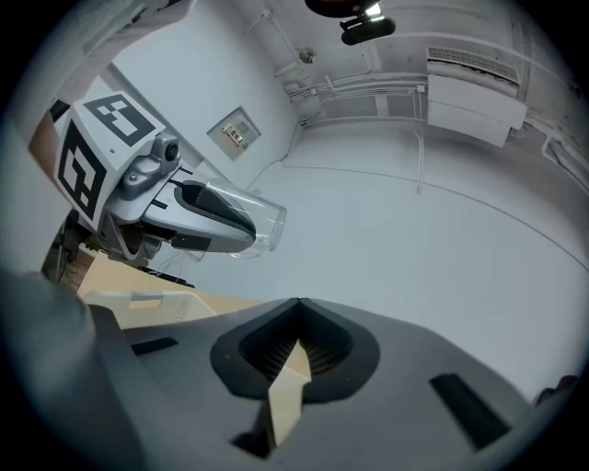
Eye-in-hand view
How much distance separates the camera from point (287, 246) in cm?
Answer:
Around 112.0 centimetres.
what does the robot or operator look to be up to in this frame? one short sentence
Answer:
Two grippers seem to be handling objects, one with a clear plastic cup and the other with a thin pale piece.
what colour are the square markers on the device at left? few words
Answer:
black and white
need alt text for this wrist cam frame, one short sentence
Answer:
Fisheye view over a grey gripper, with a second marker-tagged gripper at left in a white-walled room.
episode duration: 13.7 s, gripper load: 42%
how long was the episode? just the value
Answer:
13.7 s
